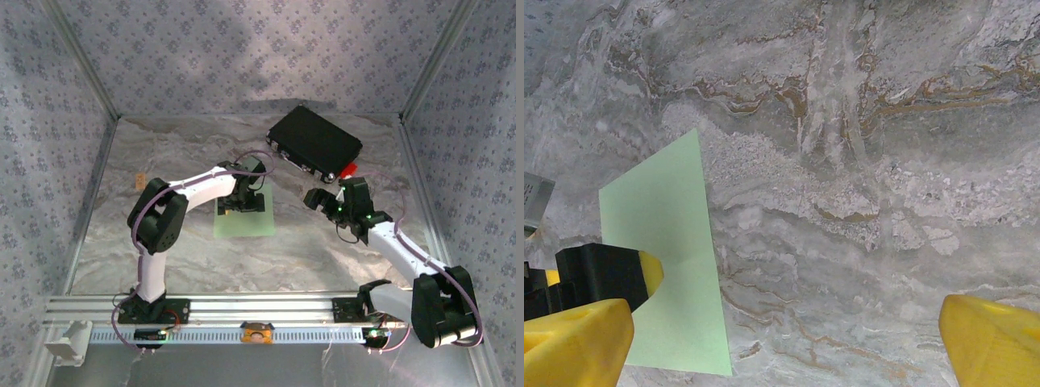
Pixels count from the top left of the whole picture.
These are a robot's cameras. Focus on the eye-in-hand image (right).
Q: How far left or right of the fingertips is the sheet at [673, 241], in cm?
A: left: 9.8 cm
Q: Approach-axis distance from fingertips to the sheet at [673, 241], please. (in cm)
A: 16.5 cm
